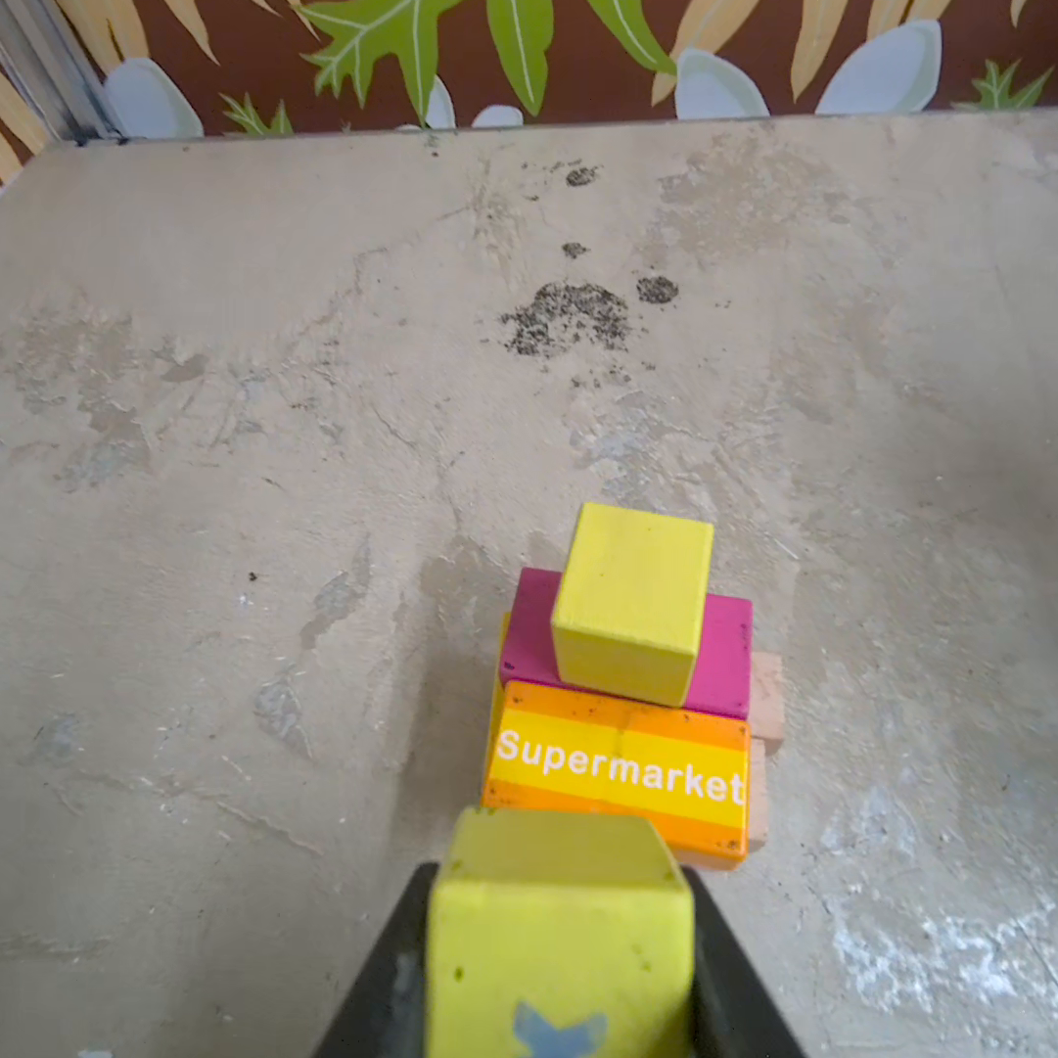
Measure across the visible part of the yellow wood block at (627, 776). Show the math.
Real size ≈ 5.8 cm
Edge pixels: (489, 751), (748, 798)
Size in pixels = sqrt((748 - 489)^2 + (798 - 751)^2) = 263 px
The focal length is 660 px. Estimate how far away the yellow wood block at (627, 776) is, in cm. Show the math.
Distance = focal length * real size / size in pixels = 660 * 5.8 / 263 = 14.6 cm
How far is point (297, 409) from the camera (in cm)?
27.4
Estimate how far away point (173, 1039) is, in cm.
16.3
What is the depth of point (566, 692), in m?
0.16
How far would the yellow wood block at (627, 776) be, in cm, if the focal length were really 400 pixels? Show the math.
Distance = focal length * real size / size in pixels = 400 * 5.8 / 263 = 8.8 cm
